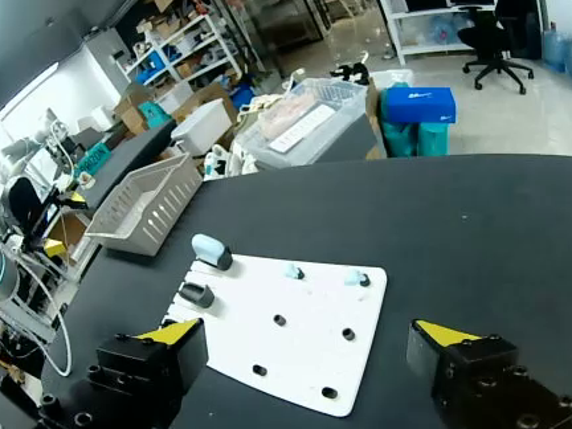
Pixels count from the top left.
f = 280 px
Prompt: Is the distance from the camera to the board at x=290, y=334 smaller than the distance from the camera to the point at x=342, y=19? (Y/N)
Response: Y

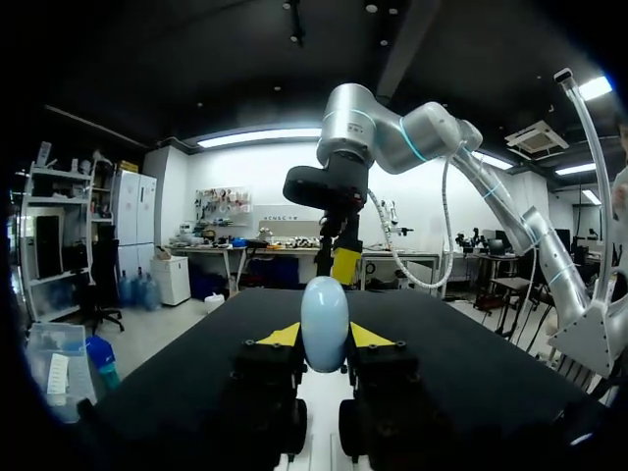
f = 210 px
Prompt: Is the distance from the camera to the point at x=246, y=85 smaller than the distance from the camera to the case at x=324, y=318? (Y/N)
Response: N

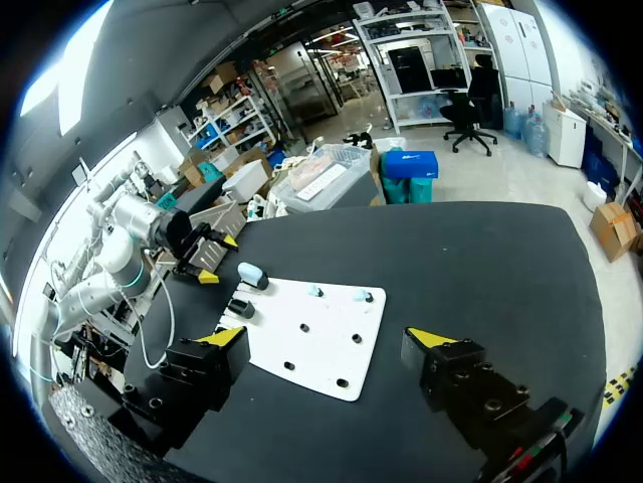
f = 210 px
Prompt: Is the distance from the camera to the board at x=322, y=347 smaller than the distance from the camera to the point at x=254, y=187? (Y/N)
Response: Y

